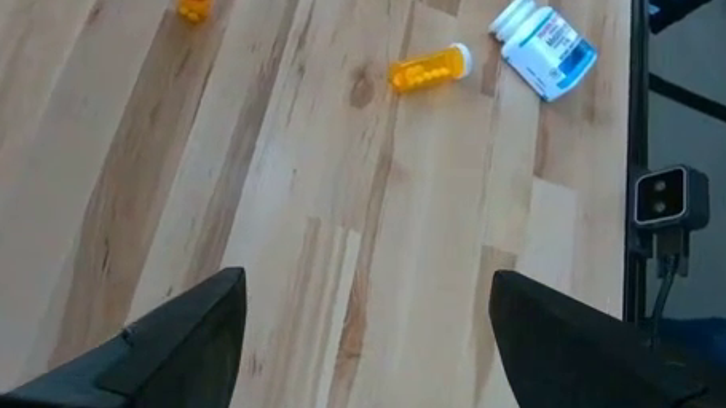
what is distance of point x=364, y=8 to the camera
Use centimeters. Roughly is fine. The depth is 42 cm.
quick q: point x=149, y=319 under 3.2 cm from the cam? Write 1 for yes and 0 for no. 0
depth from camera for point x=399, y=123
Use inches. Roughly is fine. Its depth is about 16 in.
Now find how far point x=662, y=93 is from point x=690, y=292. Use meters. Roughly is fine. It's about 0.65 m.
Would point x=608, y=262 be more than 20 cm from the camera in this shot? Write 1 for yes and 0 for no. 1
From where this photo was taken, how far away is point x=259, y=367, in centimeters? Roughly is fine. It's roughly 32 cm from the lens.
